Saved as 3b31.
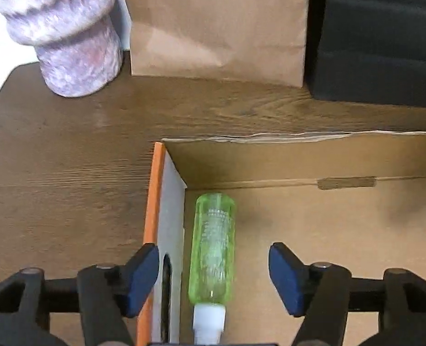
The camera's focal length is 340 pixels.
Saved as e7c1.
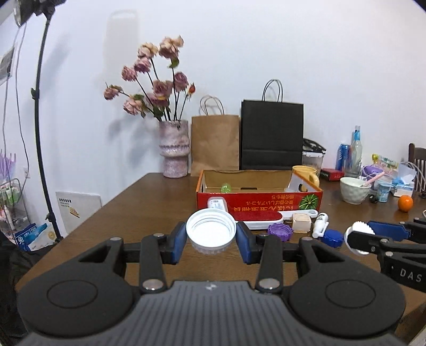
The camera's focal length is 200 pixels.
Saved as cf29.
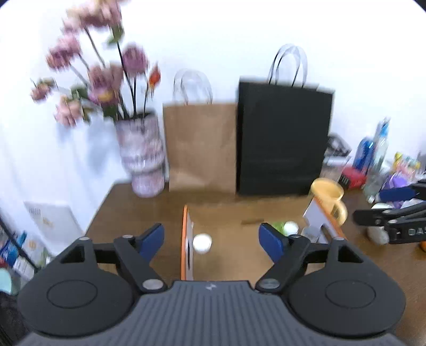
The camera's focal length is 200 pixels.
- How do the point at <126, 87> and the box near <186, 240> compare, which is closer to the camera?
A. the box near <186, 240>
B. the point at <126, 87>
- A
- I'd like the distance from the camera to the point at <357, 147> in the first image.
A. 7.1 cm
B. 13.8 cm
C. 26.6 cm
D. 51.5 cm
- C
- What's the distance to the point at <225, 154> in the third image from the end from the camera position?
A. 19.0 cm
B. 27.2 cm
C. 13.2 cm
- B
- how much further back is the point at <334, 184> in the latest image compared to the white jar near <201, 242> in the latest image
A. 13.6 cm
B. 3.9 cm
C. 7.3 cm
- C
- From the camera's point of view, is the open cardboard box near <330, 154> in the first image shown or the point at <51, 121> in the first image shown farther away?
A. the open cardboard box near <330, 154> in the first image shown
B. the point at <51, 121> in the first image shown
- B
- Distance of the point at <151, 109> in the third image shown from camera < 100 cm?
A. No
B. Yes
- B
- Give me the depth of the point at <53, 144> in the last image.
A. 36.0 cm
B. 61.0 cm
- B
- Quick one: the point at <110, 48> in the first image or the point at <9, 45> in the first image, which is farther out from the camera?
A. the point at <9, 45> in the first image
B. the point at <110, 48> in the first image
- A
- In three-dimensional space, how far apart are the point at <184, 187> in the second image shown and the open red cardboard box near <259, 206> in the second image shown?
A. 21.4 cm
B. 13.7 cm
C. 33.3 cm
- C
